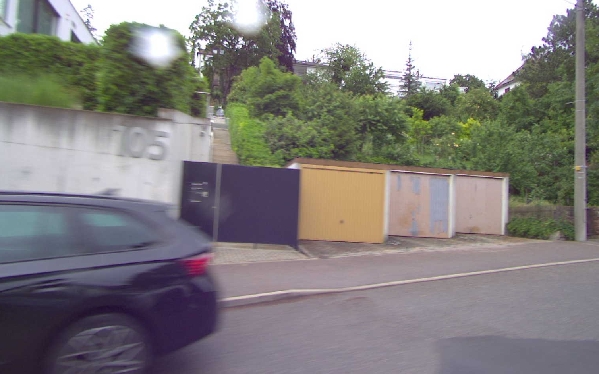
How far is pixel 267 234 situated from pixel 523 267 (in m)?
5.84

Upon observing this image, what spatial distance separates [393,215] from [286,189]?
4.72 m

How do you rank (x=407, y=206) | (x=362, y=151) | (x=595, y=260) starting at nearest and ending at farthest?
(x=595, y=260), (x=407, y=206), (x=362, y=151)

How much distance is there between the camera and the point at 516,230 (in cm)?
1511

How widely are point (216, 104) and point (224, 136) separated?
18.9 meters

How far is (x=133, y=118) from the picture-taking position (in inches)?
267

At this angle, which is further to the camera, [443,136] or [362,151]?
[362,151]

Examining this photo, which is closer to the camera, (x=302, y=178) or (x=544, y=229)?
(x=302, y=178)

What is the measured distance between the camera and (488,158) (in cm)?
2203

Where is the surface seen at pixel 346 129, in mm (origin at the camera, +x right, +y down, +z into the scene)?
(2297, -2747, 19563)

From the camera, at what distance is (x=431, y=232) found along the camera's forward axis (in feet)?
45.4

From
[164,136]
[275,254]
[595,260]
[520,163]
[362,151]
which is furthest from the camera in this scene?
[362,151]

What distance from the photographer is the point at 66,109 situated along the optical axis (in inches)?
286

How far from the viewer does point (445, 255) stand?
9.48 m

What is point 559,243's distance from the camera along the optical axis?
12054mm

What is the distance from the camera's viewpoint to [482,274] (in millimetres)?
7554

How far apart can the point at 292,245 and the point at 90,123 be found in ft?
20.6

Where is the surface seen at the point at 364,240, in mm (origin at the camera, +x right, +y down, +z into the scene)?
(1920, 1542, 11786)

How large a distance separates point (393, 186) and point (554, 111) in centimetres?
2791

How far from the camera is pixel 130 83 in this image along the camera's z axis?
7.49 meters

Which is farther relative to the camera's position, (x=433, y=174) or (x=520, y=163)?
(x=520, y=163)

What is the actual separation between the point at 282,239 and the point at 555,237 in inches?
377

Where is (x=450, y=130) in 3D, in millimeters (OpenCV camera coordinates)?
(12648, -4617, 33847)
